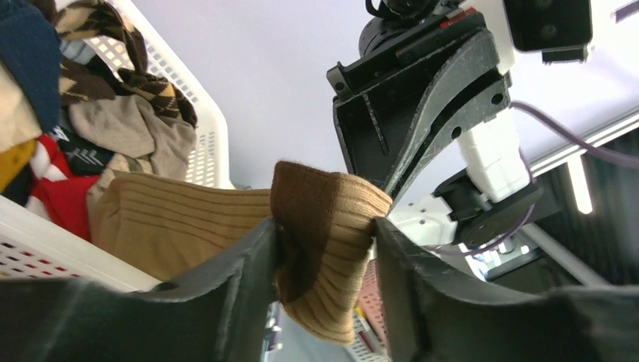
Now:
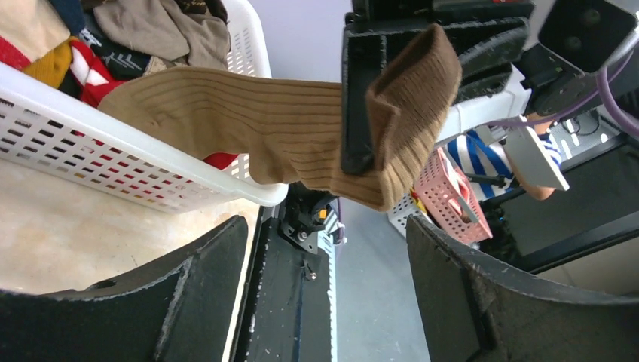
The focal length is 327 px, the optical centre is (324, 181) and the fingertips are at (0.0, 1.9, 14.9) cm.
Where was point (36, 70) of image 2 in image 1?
out of view
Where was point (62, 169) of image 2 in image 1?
out of view
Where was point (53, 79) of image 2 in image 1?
[8, 172]
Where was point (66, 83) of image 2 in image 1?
[21, 176]
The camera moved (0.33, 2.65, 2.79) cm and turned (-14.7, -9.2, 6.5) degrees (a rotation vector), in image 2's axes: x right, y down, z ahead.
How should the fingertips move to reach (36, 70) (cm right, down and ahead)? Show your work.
In image 1: out of view, so can't triangulate
Depth ≈ 21.7 cm
Right of the camera ≈ -19.4 cm
Down from the camera ≈ -7.4 cm
Offset = (right, down, depth) − fingertips = (-19.4, -7.4, 21.7) − (0.0, 1.9, 14.9) = (-19.4, -9.3, 6.8) cm
Between the fingers? no
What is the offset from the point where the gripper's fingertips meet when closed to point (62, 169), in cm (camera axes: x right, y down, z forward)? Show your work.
In image 1: out of view, so can't triangulate
Depth ≈ 21.7 cm
Right of the camera ≈ -17.7 cm
Down from the camera ≈ -0.8 cm
Offset = (right, down, depth) − fingertips = (-17.7, -0.8, 21.7) − (0.0, 1.9, 14.9) = (-17.7, -2.7, 6.8) cm
Between the fingers? no
